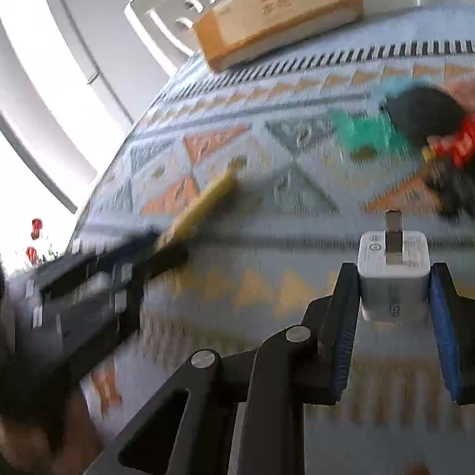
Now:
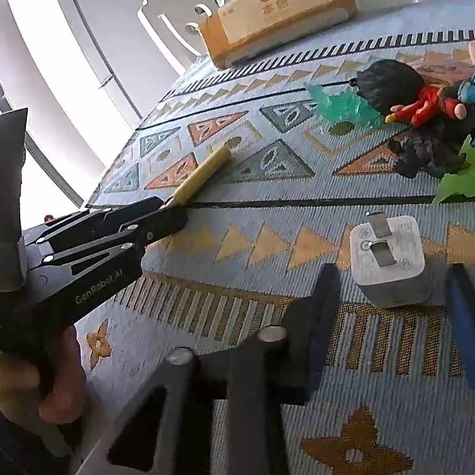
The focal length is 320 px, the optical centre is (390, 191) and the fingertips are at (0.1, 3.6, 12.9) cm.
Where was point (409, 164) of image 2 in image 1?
[450, 207]
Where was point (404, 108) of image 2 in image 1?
[444, 142]
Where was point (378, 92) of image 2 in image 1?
[419, 126]
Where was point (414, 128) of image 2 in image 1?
[456, 167]
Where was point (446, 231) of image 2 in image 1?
out of view
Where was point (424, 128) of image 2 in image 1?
[467, 167]
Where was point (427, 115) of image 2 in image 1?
[471, 154]
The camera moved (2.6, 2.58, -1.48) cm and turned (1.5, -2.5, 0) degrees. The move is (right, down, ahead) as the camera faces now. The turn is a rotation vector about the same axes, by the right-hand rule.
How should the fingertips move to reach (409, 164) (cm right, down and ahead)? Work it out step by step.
Same point in image 1: (450, 207)
Lens distortion: small
Corrected for the turn = (450, 207) rotated by (-1.5, 2.5, 0) degrees = (465, 216)
Disparity in x = 465 - 409 = 56 px
Pixels from centre = 465 - 390 = 75 px
Depth = (focal length * move right - pixels from centre * move ahead) / disparity = (320 * 2.6 - 75 * (-1.48)) / 56 = (832 - (-111)) / 56 = 943 / 56 = 16.8 cm
Right of the camera = (x - centre x) * depth / focal length = (409 - 390) * 16.8 / 320 = 1.0 cm
Down from the camera = (y - centre y) * depth / focal length = (164 - 191) * 16.8 / 320 = -1.4 cm
From the fingertips = (right, down, depth) - fingertips = (1.0, -1.4, 16.8) - (0.1, 3.6, 12.9) = (0.9, -5.0, 3.9) cm
Between the fingers? no
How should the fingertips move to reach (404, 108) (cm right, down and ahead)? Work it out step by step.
Same point in image 1: (444, 142)
Lens distortion: small
Corrected for the turn = (444, 142) rotated by (-1.5, 2.5, 0) degrees = (458, 150)
Disparity in x = 458 - 404 = 54 px
Pixels from centre = 458 - 390 = 68 px
Depth = (focal length * move right - pixels from centre * move ahead) / disparity = (320 * 2.6 - 68 * (-1.48)) / 54 = (832 - (-100.64)) / 54 = 932.64 / 54 = 17.3 cm
Right of the camera = (x - centre x) * depth / focal length = (404 - 390) * 17.3 / 320 = 0.8 cm
Down from the camera = (y - centre y) * depth / focal length = (108 - 191) * 17.3 / 320 = -4.5 cm
From the fingertips = (right, down, depth) - fingertips = (0.8, -4.5, 17.3) - (0.1, 3.6, 12.9) = (0.7, -8.1, 4.4) cm
Between the fingers? no
